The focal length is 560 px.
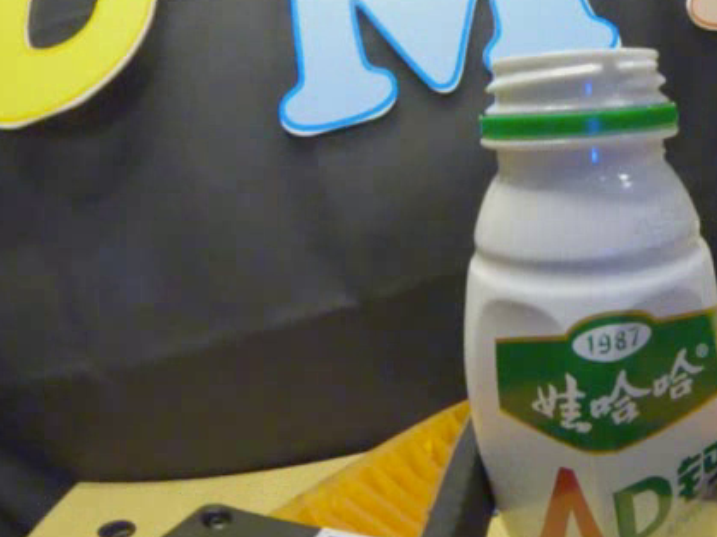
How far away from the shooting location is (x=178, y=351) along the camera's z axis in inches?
18.55

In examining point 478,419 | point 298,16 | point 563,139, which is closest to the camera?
point 563,139

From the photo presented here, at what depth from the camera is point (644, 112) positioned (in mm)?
78

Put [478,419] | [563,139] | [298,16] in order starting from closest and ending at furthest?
[563,139], [478,419], [298,16]

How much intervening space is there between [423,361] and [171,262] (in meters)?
0.246

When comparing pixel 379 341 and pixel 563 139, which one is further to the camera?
pixel 379 341

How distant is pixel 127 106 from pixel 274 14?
16.5cm

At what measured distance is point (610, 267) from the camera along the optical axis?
0.083 meters

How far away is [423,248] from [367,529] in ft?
1.331

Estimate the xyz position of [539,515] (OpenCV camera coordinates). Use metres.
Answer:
(0.033, 0.065, 0.109)

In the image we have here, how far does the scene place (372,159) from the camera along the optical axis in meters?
0.474

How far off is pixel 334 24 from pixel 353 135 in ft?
0.381

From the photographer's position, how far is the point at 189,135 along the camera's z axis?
0.455m

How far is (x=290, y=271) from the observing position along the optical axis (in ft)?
1.583

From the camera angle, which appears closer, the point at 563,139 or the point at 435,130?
the point at 563,139

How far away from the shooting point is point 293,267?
482 mm

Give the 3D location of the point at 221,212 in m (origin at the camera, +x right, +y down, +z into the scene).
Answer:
(-0.122, -0.048, 0.469)

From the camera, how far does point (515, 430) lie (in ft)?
0.338

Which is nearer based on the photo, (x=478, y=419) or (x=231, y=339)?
(x=478, y=419)

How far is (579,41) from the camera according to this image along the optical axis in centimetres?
46.7

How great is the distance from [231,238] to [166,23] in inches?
8.71

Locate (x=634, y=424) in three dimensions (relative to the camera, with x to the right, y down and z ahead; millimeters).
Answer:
(47, 35, 89)

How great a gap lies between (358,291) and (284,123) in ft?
0.569
